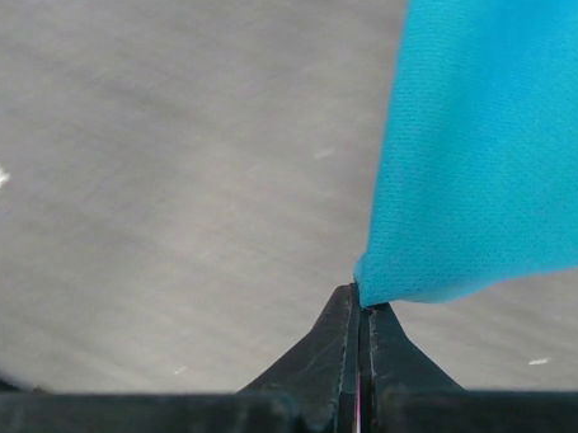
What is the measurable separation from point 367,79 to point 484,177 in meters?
0.099

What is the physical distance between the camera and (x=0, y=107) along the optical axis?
281 mm

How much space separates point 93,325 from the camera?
289 millimetres

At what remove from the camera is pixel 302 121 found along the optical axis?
0.233 metres

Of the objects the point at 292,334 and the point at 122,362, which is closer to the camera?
the point at 292,334

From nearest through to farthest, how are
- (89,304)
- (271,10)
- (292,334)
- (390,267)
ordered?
(390,267), (271,10), (292,334), (89,304)

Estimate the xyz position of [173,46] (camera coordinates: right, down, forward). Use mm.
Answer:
(-48, -72, 246)

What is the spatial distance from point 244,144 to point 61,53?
93 millimetres

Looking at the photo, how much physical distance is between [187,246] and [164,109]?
0.062m

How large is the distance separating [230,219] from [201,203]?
1.5 cm

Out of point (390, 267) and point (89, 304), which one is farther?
point (89, 304)

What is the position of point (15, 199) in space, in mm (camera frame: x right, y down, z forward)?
(-131, -7, 289)

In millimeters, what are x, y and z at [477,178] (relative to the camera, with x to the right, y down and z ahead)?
(47, -10, 134)

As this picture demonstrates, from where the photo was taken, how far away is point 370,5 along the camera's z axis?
215 mm

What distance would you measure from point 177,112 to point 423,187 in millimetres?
150

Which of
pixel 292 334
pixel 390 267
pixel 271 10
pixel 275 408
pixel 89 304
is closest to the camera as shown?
pixel 275 408

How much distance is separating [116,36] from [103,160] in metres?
0.055

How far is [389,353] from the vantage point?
96 millimetres

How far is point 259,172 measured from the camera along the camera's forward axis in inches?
9.59

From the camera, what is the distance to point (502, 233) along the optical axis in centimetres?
13.1

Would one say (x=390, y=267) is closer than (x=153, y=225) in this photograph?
Yes

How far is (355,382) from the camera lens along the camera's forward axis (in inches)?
3.34

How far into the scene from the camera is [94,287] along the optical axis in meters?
0.284
